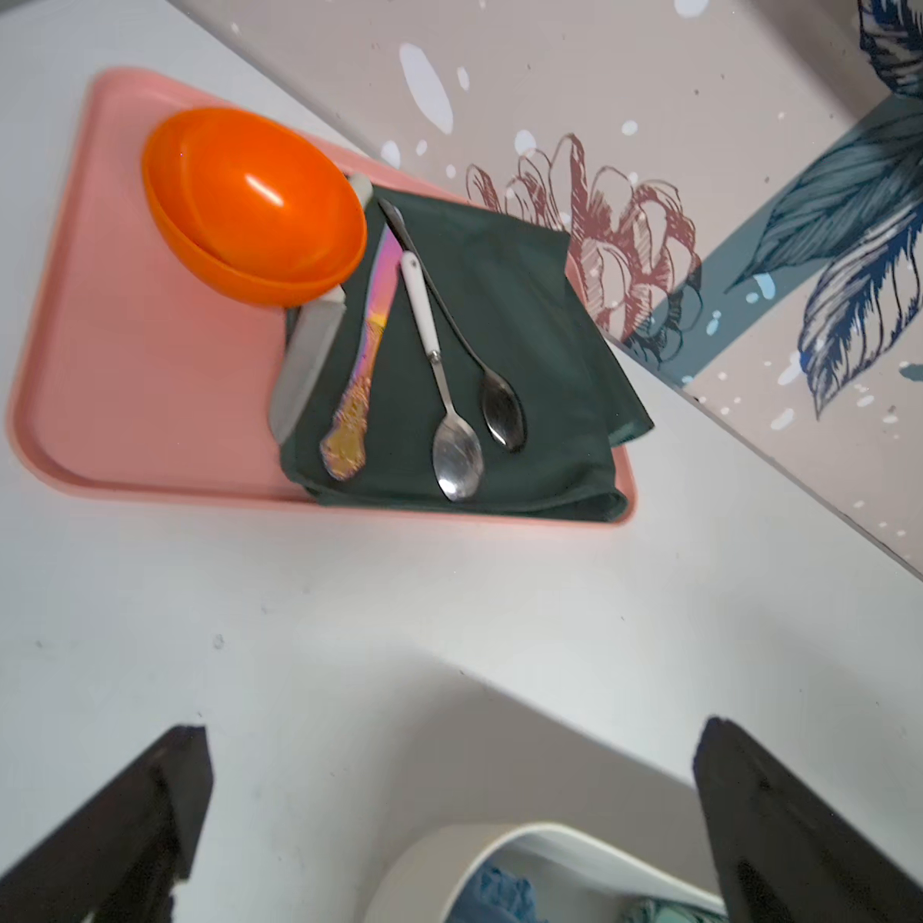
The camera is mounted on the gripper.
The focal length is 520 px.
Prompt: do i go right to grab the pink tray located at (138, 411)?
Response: no

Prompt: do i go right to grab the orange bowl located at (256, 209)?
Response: no

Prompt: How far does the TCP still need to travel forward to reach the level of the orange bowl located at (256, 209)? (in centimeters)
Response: 25.5 cm

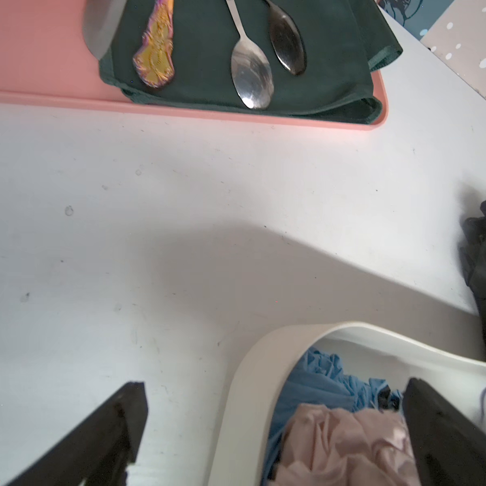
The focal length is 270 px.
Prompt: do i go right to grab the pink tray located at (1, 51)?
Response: no

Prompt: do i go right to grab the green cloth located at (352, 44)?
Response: yes

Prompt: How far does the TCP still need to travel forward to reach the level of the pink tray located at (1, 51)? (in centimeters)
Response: 12.2 cm

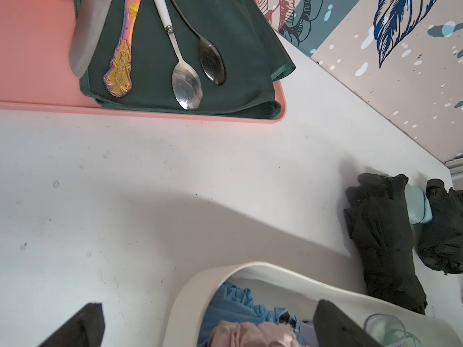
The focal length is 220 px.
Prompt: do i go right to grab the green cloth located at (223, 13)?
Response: yes

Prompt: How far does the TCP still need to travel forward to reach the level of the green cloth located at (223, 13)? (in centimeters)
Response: 30.9 cm

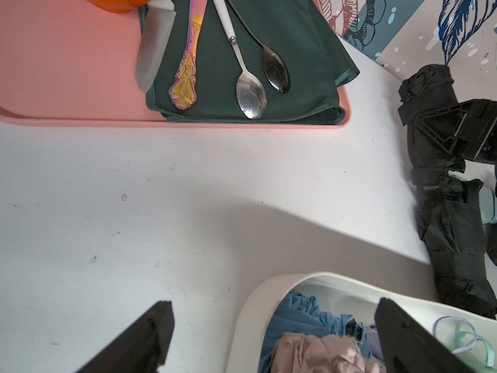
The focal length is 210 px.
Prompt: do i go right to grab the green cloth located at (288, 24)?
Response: yes

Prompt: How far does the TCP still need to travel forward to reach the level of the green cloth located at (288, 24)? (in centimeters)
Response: 30.0 cm

